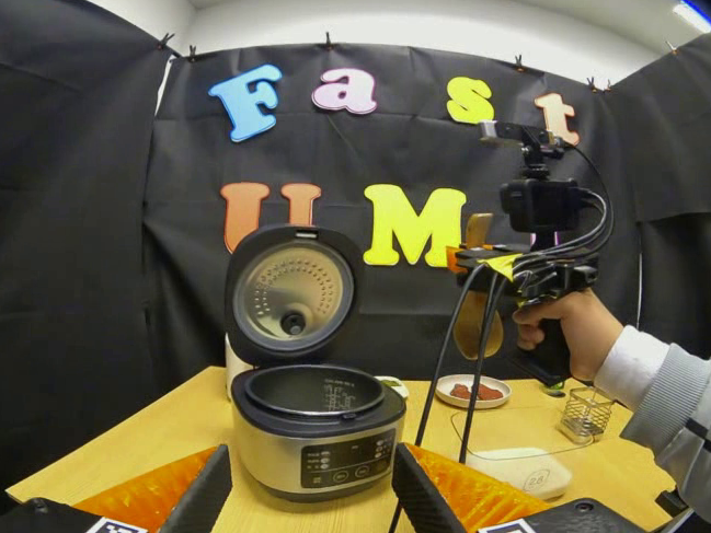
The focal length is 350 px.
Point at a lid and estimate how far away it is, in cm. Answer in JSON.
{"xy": [291, 270], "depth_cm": 52.8}
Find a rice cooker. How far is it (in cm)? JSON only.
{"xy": [316, 413], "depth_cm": 38.7}
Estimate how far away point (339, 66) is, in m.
0.950
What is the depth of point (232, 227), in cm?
98.2
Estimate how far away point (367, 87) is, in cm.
96.3
